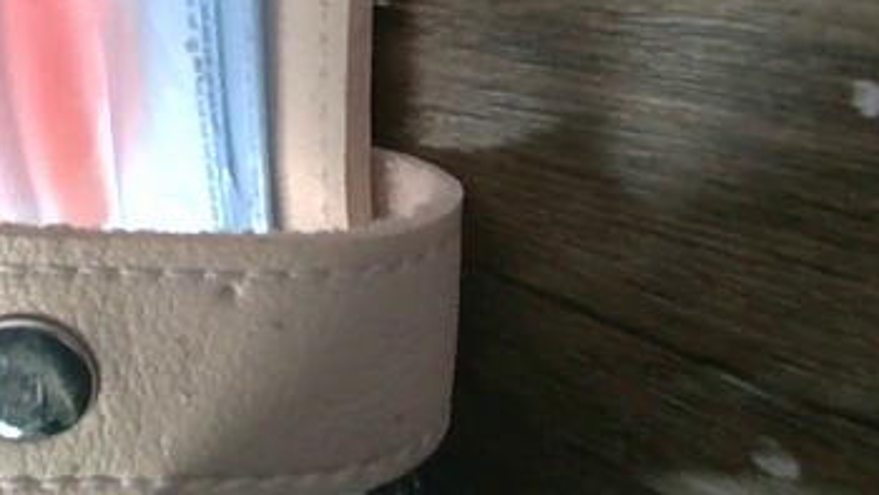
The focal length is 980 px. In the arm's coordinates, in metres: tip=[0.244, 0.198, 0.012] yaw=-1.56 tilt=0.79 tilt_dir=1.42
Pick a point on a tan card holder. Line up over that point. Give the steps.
Tan card holder: pixel (275, 365)
Spot straight below the gripper: (361, 432)
Gap right in the image ≈ 0.012 m, ignoring height (the point only appears left of the landing spot because of the viewpoint)
Gap up in the image ≈ 0.025 m
Image right, in the arm's axes = (cos(yaw), sin(yaw)) = (cos(-1.56), sin(-1.56)) = (0.011, -1.000)
Image up, in the arm's axes = (-sin(yaw), cos(yaw)) = (1.000, 0.011)
Move = gap right × image right + gap up × image up = 0.012 × (0.011, -1.000) + 0.025 × (1.000, 0.011) = (0.025, -0.012) m
New position = tip + move = (0.244, 0.198) + (0.025, -0.012) = (0.269, 0.186) m
Length of the move = √(0.025² + (-0.012)²) = 0.028 m
Lined up to begin with (within 0.02 m)? 0.028 ≥ 0.02, so no
